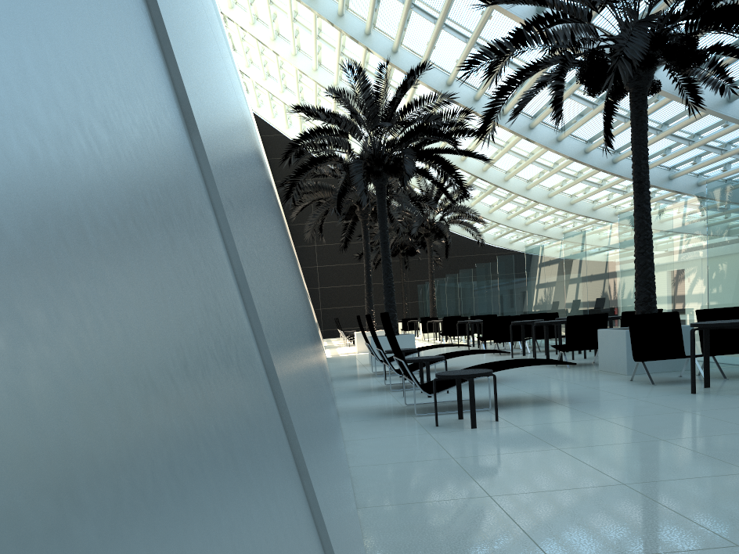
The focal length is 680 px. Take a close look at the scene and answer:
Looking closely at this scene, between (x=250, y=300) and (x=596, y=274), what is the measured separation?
14668mm

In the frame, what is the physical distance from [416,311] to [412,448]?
3528cm

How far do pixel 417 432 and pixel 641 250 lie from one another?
18.8 feet

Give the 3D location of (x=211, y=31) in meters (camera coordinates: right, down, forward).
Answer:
(-1.06, -1.62, 4.94)

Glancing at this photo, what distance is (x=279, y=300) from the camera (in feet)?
8.32

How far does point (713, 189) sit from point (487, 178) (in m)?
18.7

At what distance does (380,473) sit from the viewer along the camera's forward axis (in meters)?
4.73

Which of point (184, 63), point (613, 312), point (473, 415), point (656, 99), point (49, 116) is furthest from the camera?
point (656, 99)

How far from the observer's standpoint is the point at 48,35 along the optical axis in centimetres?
57

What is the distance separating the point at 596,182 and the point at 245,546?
26656 mm

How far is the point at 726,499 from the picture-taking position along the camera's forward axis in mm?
3546

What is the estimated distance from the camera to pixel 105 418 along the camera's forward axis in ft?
1.27

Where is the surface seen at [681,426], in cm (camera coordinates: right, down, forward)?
(265, 125, 569)

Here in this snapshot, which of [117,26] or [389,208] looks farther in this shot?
[389,208]

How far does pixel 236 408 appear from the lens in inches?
34.1

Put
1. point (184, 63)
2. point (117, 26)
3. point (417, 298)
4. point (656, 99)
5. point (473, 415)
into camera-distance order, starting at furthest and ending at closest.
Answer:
point (417, 298)
point (656, 99)
point (473, 415)
point (184, 63)
point (117, 26)

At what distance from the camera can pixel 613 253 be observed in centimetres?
1426

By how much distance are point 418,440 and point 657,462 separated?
80.9 inches

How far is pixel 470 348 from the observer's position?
19293 mm

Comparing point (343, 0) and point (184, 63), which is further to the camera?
point (343, 0)

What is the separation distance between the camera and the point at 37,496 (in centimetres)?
28

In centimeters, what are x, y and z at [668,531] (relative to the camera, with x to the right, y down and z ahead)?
(142, 120, 310)

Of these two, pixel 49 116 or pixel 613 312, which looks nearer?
pixel 49 116
